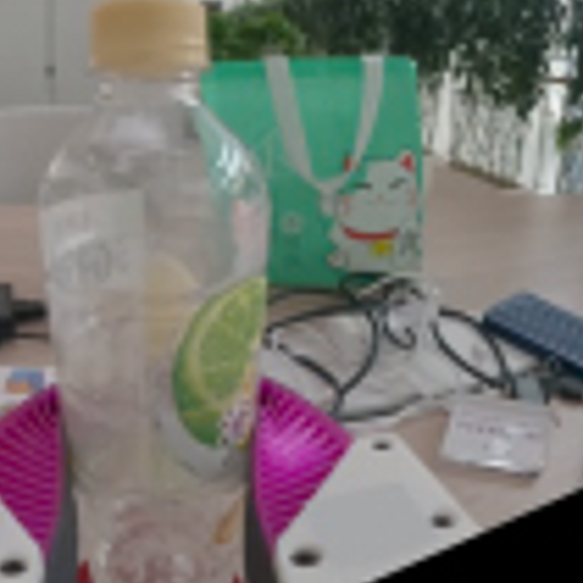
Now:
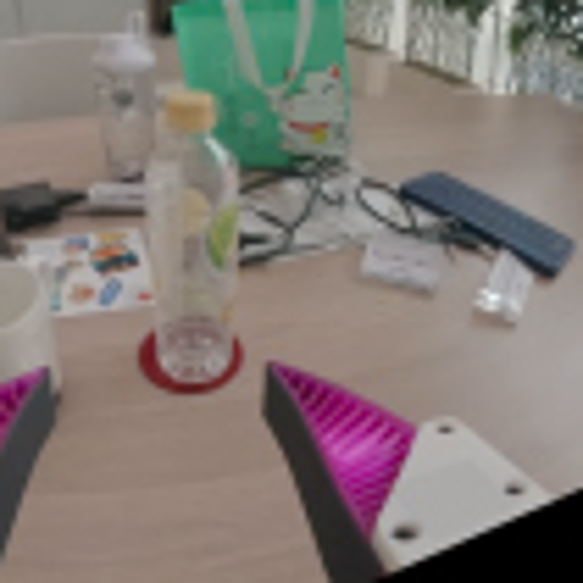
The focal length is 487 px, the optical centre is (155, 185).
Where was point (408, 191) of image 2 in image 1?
[492, 322]
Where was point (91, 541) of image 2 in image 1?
out of view
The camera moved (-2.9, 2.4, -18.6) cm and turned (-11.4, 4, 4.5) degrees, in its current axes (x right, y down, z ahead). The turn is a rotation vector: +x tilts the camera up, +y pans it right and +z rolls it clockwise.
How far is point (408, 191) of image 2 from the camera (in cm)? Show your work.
Match in image 1: (492, 322)
Lens distortion: too large to triangulate
Depth by eye ≈ 60.8 cm
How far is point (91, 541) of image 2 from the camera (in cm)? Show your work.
Match in image 1: out of view, so can't triangulate
Depth by eye ≈ 24.3 cm
